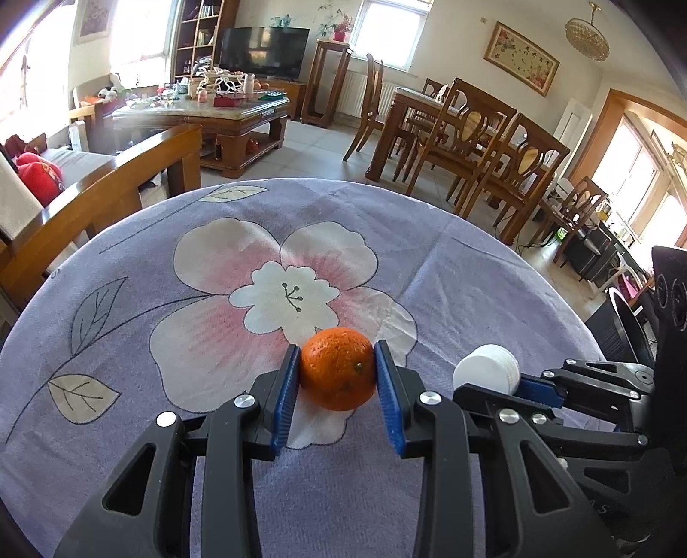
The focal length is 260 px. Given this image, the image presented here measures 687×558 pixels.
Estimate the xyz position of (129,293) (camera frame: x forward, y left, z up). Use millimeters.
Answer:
(118, 120, -4)

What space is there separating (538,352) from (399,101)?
71.90 inches

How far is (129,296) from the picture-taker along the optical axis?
0.117m

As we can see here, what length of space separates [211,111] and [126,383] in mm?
1688

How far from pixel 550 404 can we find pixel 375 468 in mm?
95

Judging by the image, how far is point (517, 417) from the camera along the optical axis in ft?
0.191

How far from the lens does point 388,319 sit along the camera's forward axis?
154mm

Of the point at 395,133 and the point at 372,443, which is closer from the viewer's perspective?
the point at 372,443

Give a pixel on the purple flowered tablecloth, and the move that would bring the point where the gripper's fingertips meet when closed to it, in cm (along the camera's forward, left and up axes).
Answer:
(451, 266), offset (6.9, -9.2, 5.1)

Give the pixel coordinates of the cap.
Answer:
(487, 369)

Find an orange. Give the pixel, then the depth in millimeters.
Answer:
[336,373], 105 millimeters

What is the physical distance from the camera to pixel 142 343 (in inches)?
4.11

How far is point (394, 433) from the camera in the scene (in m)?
0.072

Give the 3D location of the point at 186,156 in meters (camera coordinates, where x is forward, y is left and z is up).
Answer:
(0.733, 0.526, 0.457)

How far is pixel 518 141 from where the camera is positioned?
1.235m

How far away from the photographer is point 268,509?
0.076 meters

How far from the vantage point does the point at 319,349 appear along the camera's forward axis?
111 mm

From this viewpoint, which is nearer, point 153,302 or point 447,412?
point 447,412

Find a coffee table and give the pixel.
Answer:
[206,116]

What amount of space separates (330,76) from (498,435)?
3.361 metres

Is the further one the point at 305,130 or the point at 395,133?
the point at 305,130

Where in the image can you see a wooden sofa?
(99, 201)
